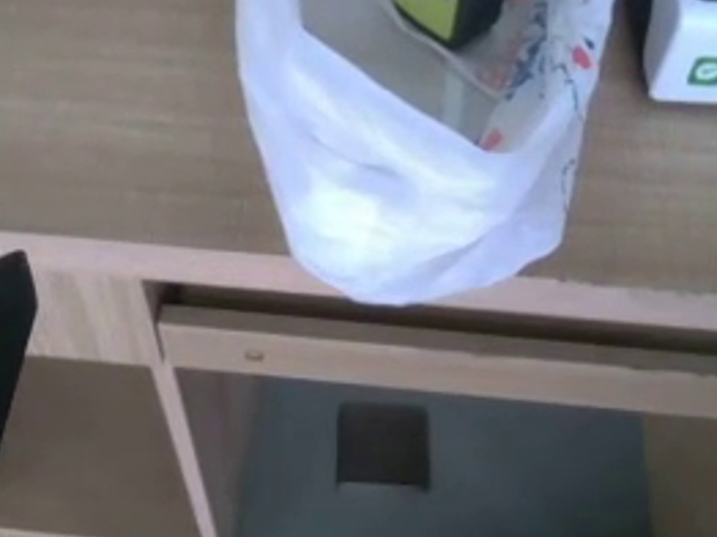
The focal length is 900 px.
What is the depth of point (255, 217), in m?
0.428
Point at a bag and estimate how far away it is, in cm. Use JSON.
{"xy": [417, 138], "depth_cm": 31.9}
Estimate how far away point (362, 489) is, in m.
1.105
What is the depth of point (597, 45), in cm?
36.0
